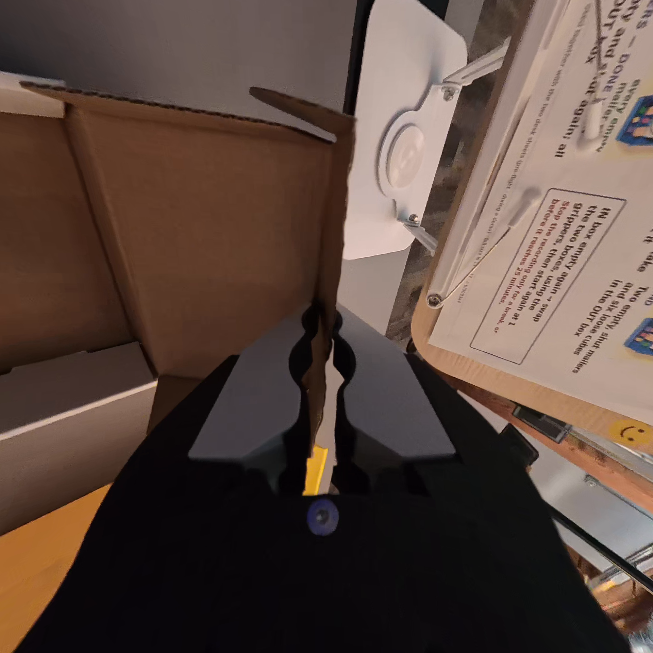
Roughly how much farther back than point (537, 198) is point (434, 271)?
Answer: Point (434, 271) is farther by 1.8 inches.
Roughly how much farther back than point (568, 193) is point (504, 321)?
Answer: Point (504, 321) is farther by 1.9 inches.
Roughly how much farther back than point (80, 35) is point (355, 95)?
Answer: Point (355, 95) is farther by 4.4 inches.
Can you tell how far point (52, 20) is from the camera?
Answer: 5.0 inches from the camera.
